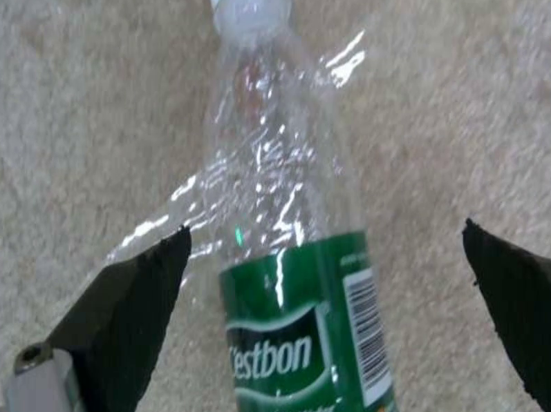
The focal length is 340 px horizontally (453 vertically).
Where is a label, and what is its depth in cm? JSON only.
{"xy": [314, 389], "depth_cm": 10.2}
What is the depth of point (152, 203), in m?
0.161
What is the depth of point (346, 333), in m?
0.106
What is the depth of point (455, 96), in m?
0.175
